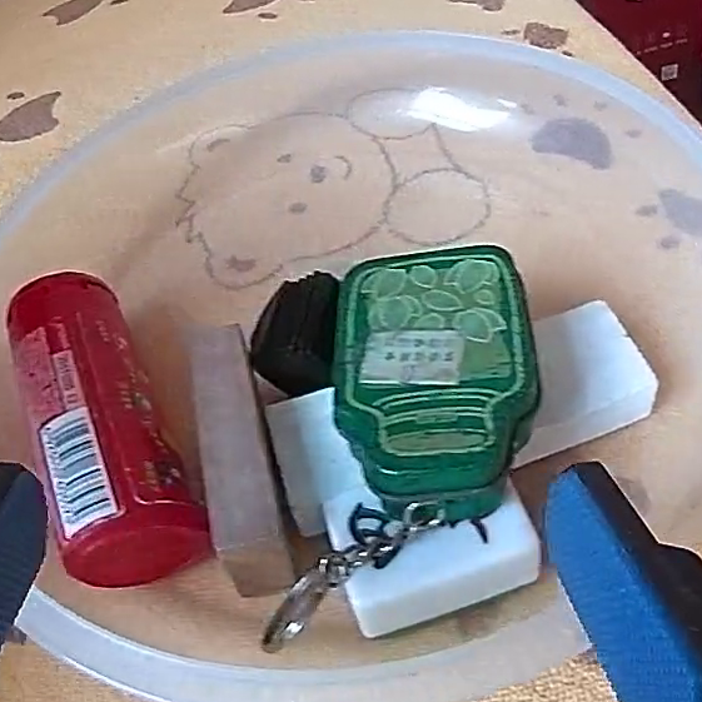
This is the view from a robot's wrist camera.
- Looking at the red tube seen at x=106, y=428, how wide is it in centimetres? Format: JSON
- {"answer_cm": 3.2}
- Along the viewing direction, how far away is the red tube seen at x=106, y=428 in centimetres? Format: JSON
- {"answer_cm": 17.2}
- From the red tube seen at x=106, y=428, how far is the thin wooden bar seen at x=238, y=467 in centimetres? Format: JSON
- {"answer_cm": 3.5}
